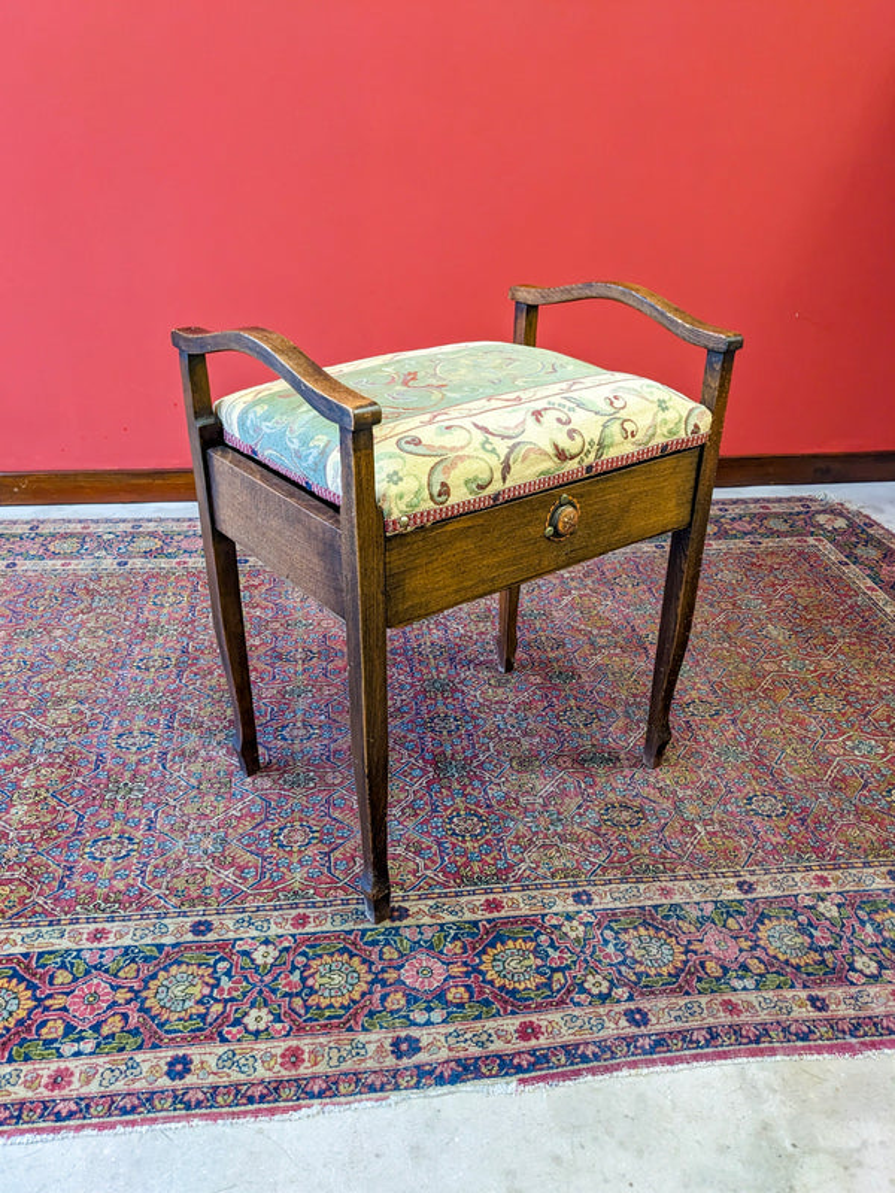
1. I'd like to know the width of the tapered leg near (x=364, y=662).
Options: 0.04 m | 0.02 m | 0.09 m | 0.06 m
0.04 m
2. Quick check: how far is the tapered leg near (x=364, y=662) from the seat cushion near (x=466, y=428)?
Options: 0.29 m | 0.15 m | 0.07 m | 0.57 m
0.29 m
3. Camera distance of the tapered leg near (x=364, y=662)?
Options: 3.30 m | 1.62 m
1.62 m
